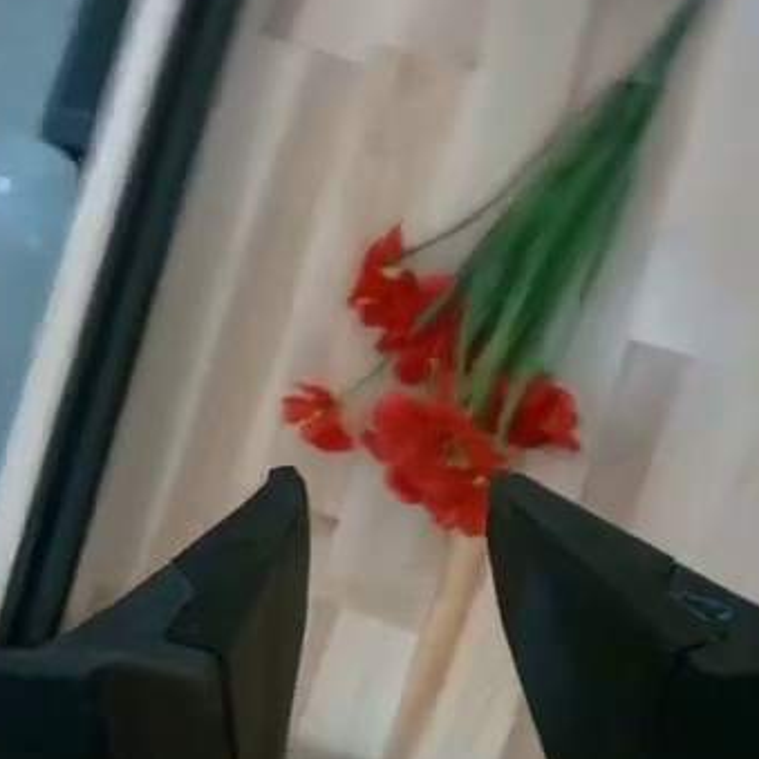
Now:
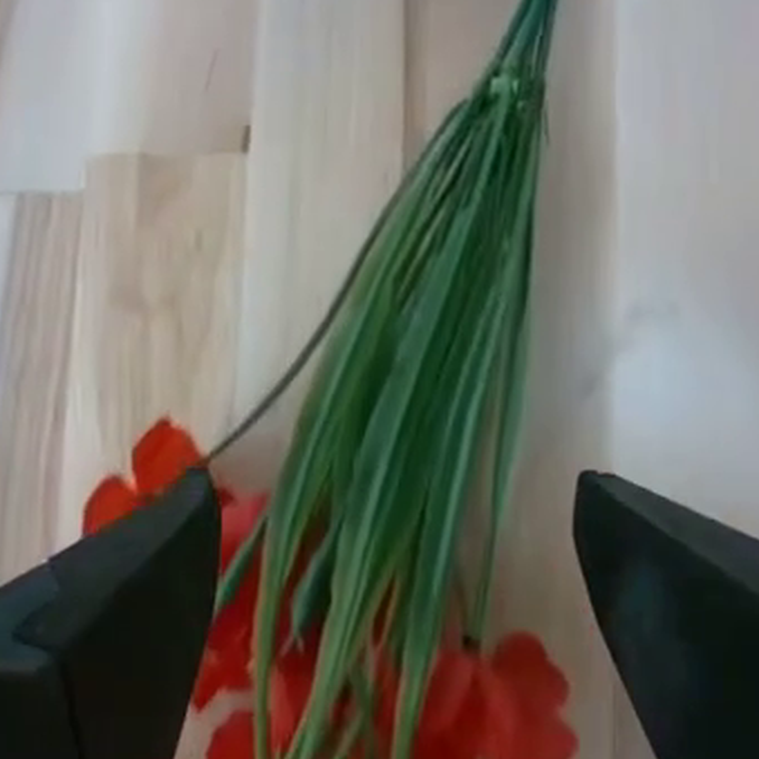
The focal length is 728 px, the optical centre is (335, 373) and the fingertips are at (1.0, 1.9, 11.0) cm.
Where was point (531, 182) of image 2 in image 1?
[642, 141]
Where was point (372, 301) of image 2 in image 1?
[539, 188]
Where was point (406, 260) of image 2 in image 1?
[564, 168]
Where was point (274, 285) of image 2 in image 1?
[470, 162]
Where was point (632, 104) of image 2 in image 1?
[709, 111]
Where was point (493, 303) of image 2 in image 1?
[604, 203]
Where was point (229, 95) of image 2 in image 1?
[467, 29]
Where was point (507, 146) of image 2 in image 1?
[635, 117]
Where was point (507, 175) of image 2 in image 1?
[631, 133]
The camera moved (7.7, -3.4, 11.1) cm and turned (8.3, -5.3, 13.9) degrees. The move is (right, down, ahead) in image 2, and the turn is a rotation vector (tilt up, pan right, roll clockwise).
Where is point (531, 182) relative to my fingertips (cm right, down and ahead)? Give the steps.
Match in image 1: (642, 141)
Lens distortion: small
With the camera's turn undone = (642, 141) rotated by (-8.3, 5.3, -13.9) degrees = (656, 171)
Disparity in x = 656 − 531 = 125 px
Pixels from centre = 656 − 335 = 321 px
Depth = (focal length × move right − pixels from centre × move ahead) / disparity = (728 × 7.7 − 321 × 11.1) / 125 = (5605.6 − 3563.1) / 125 = 2042.5 / 125 = 16.3 cm
Right of the camera = (x − centre x) × depth / focal length = (531 − 335) × 16.3 / 728 = 4.4 cm
Down from the camera = (y − centre y) × depth / focal length = (182 − 373) × 16.3 / 728 = -4.3 cm
From the fingertips = (right, down, depth) − fingertips = (4.4, -4.3, 16.3) − (1.0, 1.9, 11.0) = (3.4, -6.2, 5.3) cm
Would the fingertips close on that exact spot? no
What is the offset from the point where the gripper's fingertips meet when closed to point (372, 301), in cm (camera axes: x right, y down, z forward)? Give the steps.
Match in image 1: (539, 188)
Lens distortion: small
With the camera's turn undone = (539, 188) rotated by (-8.3, 5.3, -13.9) degrees = (567, 242)
Disparity in x = 567 − 372 = 195 px
Pixels from centre = 567 − 335 = 232 px
Depth = (focal length × move right − pixels from centre × move ahead) / disparity = (728 × 7.7 − 232 × 11.1) / 195 = (5605.6 − 2575.2) / 195 = 3030.4 / 195 = 15.5 cm
Right of the camera = (x − centre x) × depth / focal length = (372 − 335) × 15.5 / 728 = 0.8 cm
Down from the camera = (y − centre y) × depth / focal length = (301 − 373) × 15.5 / 728 = -1.5 cm
From the fingertips = (right, down, depth) − fingertips = (0.8, -1.5, 15.5) − (1.0, 1.9, 11.0) = (-0.2, -3.4, 4.5) cm
Would the fingertips close on that exact spot? no
